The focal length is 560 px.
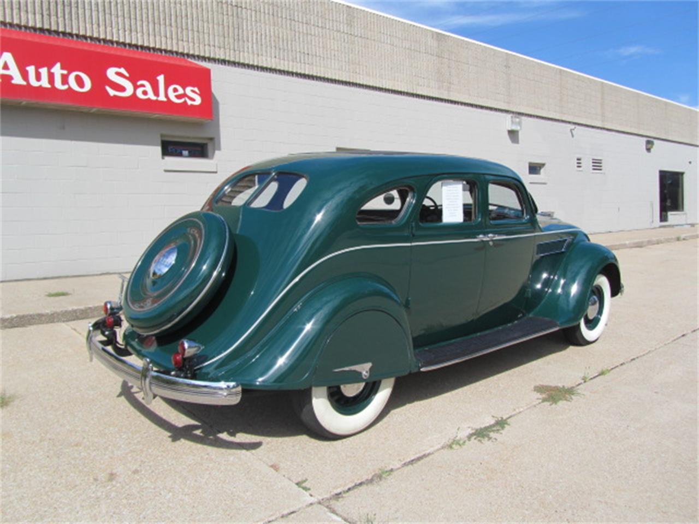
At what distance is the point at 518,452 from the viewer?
327 cm

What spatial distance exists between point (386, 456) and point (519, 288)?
7.37 feet

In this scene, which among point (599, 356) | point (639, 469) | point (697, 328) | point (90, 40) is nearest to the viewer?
point (639, 469)

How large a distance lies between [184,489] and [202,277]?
3.69 feet

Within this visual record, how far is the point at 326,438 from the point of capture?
3.38 meters

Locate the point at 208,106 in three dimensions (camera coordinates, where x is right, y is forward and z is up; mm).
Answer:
(-2302, 9078, 2533)

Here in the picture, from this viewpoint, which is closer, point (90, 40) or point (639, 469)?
point (639, 469)

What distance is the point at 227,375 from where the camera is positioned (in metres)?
2.97

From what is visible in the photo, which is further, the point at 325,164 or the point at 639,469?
the point at 325,164

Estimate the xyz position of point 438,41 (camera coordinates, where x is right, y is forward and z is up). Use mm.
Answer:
(2142, 13359, 5300)

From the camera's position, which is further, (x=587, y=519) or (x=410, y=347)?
(x=410, y=347)

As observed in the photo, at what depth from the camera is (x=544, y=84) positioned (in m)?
16.6

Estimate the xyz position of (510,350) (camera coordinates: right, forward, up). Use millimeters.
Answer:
(1542, 5320, -848)

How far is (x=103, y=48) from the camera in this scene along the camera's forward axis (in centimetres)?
805

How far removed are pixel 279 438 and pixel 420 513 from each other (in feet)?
3.60

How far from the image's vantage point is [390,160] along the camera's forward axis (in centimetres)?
387

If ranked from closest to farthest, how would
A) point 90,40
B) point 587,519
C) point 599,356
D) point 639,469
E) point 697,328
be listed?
1. point 587,519
2. point 639,469
3. point 599,356
4. point 697,328
5. point 90,40

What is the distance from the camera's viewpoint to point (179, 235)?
11.8 feet

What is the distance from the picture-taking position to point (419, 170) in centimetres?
395

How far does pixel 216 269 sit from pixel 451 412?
188 cm

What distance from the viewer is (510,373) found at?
468 centimetres

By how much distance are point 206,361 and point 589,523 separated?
2061mm

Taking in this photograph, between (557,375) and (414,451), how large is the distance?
193 centimetres
